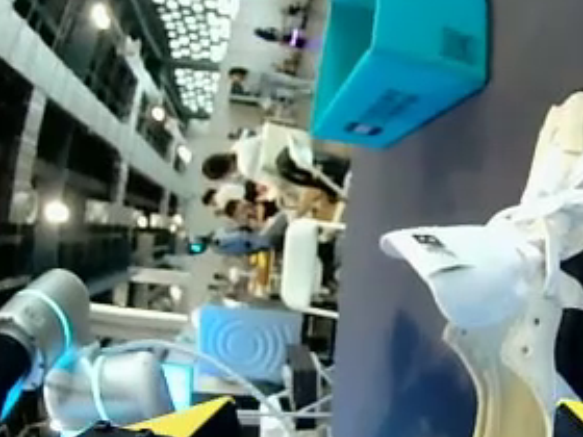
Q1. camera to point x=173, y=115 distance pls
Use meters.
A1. 8.03 m

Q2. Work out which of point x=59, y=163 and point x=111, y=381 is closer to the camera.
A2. point x=111, y=381

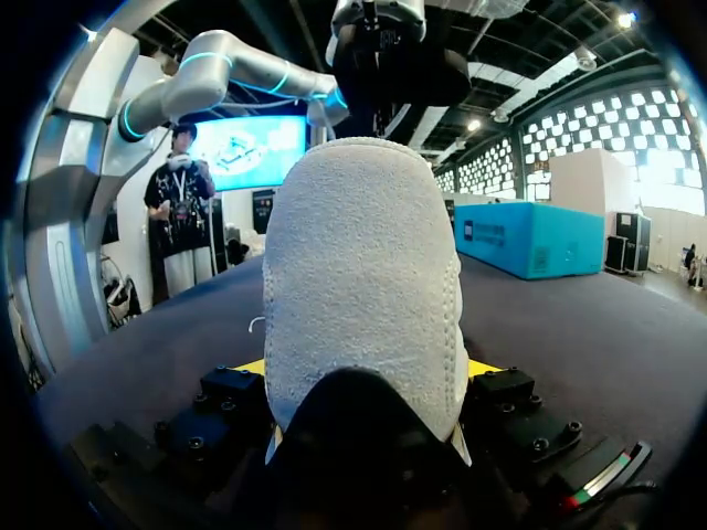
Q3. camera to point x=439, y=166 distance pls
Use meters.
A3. 6.59 m

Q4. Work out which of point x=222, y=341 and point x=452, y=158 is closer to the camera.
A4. point x=222, y=341

